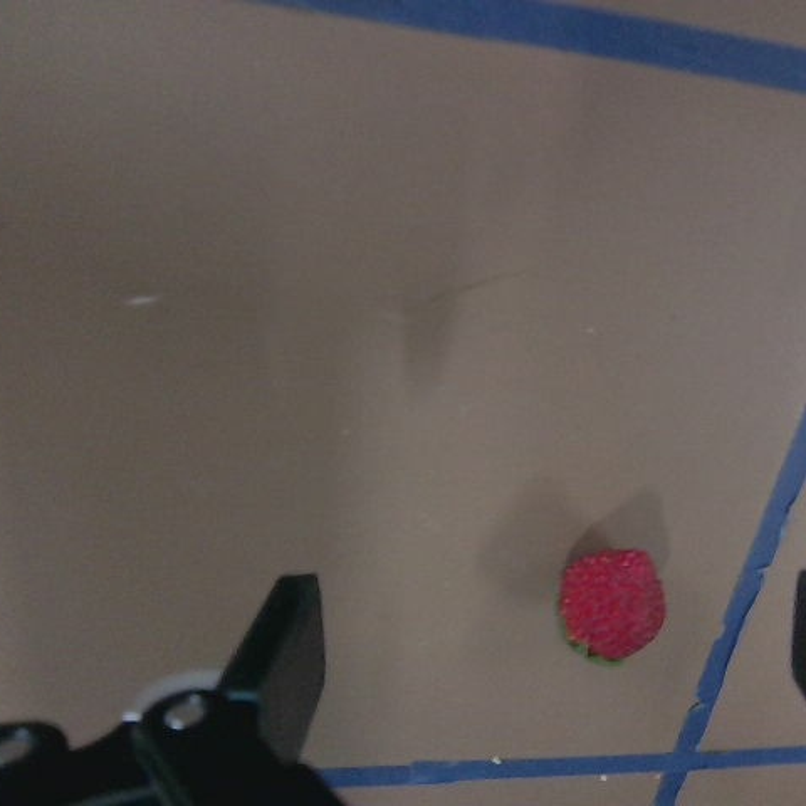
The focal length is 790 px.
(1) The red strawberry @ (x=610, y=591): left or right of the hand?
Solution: right
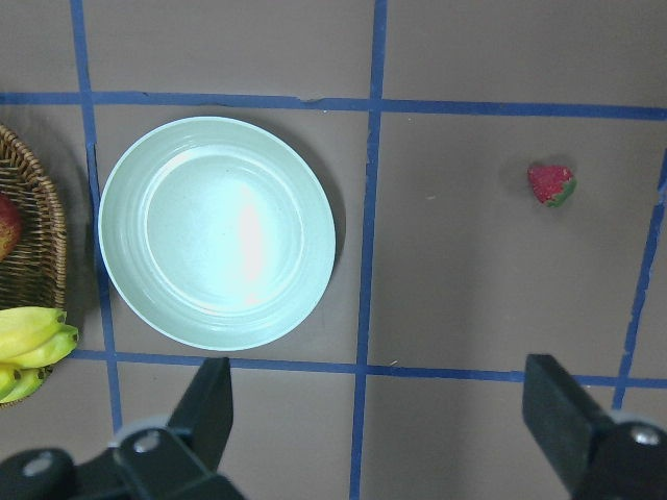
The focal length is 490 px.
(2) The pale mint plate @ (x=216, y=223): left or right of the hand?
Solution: left
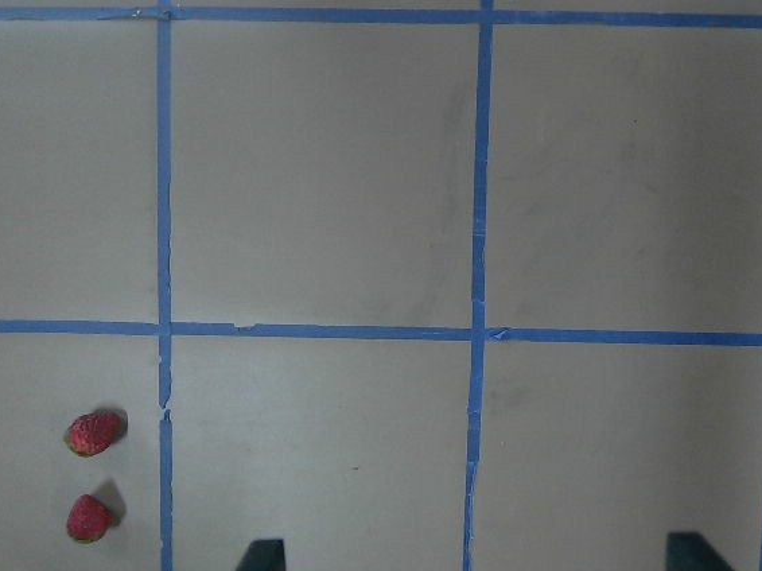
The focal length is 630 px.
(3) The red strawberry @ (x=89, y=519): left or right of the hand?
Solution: left
